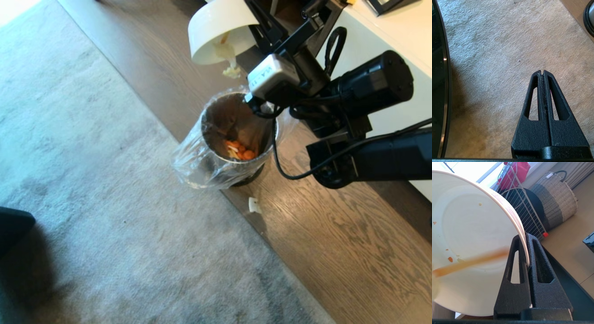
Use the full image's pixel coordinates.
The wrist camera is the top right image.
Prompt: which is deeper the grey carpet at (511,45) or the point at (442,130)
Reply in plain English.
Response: The grey carpet at (511,45) sits farther back.

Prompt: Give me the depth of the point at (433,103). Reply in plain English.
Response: 22.8 centimeters, roughly.

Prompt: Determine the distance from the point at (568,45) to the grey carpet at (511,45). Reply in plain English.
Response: 26.0 centimeters or so.

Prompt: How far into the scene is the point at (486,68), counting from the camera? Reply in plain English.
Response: About 67.7 centimeters from the camera.

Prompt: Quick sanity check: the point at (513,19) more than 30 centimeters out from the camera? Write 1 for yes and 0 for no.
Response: 1

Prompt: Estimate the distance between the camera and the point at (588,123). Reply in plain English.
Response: I'd say 60.9 centimeters.

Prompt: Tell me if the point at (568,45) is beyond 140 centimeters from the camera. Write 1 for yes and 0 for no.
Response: 0

